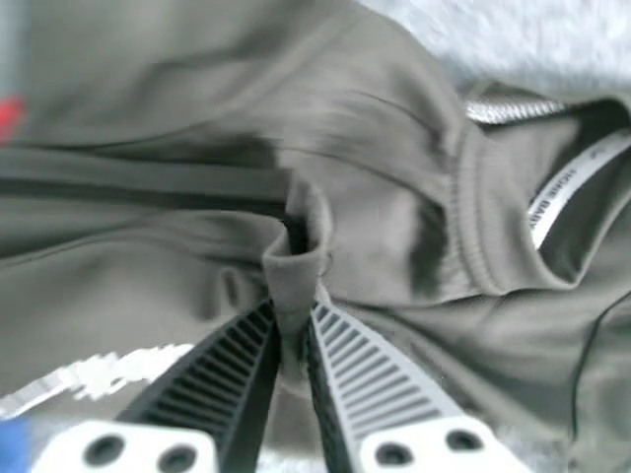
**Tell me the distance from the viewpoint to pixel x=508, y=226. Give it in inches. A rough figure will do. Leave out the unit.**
6

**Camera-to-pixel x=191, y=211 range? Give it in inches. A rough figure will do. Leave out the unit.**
6

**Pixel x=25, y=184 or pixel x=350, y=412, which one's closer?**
pixel x=350, y=412

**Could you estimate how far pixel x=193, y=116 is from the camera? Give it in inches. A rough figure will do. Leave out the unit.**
6

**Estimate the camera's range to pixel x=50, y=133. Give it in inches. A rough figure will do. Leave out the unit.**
6

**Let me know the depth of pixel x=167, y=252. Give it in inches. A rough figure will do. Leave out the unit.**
6

